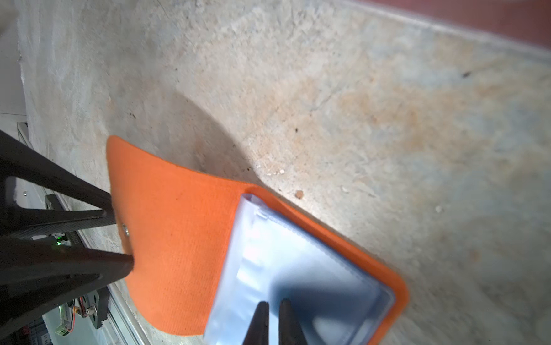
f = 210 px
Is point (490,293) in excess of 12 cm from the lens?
nope
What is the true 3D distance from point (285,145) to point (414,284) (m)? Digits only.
0.066
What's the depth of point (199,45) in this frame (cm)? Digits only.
11.5
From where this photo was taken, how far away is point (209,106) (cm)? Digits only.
11.5
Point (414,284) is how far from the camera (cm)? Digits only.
6.9
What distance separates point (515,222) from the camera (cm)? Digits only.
5.6
